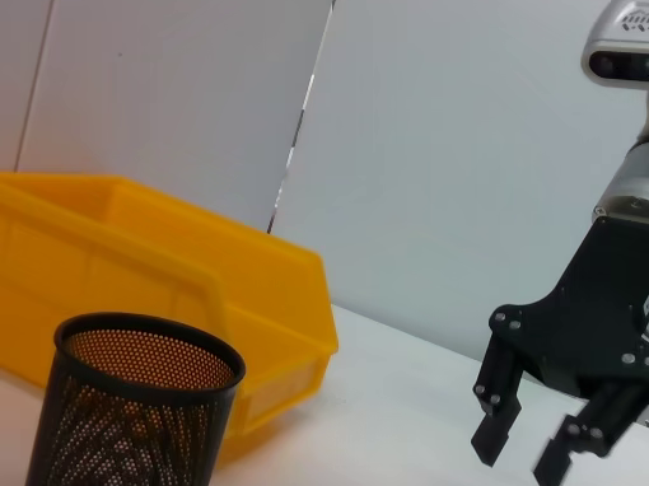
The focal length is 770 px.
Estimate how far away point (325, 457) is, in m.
0.53
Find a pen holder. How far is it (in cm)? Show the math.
Location: (121, 465)
Opposite edges: (34, 439), (210, 475)
Span in pixels = √((210 − 34)² + (475 − 439)²) = 180 px
True span ≈ 7.6 cm
Depth = focal length × true span / span in pixels = 770 × 7.6 / 180 = 32.5 cm
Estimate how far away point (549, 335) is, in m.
0.42
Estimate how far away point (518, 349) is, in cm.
42.8
